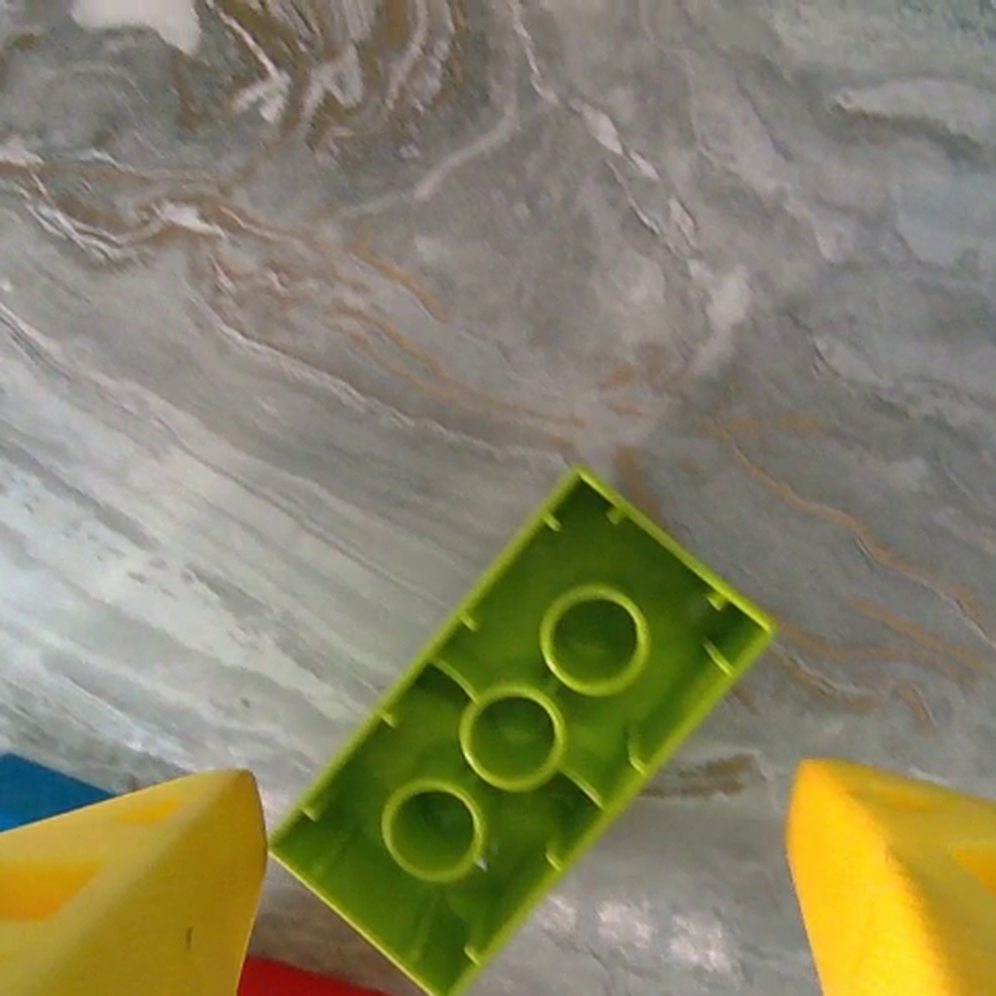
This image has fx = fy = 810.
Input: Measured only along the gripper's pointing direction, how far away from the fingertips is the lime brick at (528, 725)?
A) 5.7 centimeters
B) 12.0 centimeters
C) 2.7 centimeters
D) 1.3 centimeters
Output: D
